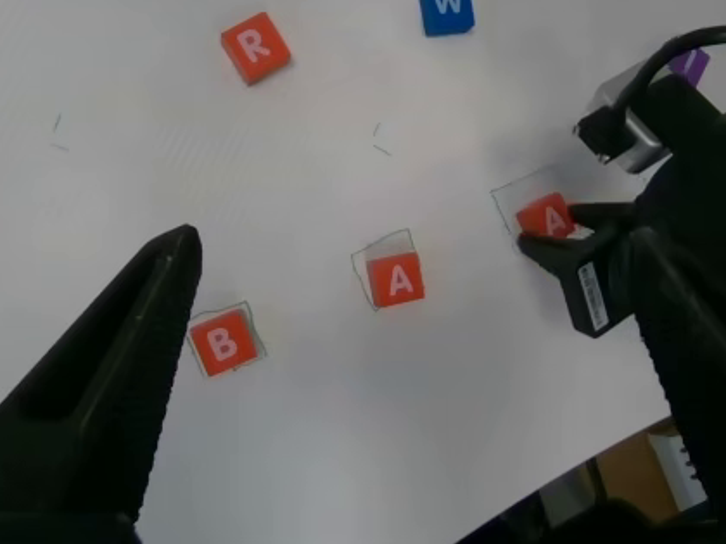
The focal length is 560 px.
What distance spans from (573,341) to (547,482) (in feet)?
0.33

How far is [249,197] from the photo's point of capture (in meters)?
0.34

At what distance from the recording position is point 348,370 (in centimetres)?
35.2

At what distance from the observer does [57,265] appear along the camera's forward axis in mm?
307

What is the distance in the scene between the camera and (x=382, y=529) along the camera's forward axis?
36.0cm

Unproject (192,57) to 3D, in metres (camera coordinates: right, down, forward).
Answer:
(-0.100, -0.126, 0.324)

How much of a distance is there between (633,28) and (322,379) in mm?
340

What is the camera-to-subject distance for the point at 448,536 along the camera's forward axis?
372 millimetres

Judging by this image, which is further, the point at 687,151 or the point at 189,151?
the point at 189,151

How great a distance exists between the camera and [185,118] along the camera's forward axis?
0.32m

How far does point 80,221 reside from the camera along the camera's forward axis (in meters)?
0.31

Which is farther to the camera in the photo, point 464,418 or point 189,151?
point 464,418

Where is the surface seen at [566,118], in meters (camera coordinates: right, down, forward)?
(0.144, -0.109, 0.393)

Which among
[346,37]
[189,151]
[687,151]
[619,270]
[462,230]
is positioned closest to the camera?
[687,151]

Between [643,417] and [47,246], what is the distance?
1.366 ft

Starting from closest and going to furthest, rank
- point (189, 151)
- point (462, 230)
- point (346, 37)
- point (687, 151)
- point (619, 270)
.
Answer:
point (687, 151) < point (619, 270) < point (189, 151) < point (346, 37) < point (462, 230)

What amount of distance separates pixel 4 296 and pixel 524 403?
328 mm

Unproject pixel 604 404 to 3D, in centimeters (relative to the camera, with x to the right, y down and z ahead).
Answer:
(17.5, 9.7, 40.5)

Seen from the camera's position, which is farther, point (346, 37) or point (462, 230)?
point (462, 230)

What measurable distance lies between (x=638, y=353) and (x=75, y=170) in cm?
39.7

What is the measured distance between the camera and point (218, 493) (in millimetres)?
332

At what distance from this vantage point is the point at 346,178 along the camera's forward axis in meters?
0.35

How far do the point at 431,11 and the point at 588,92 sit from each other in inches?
5.24
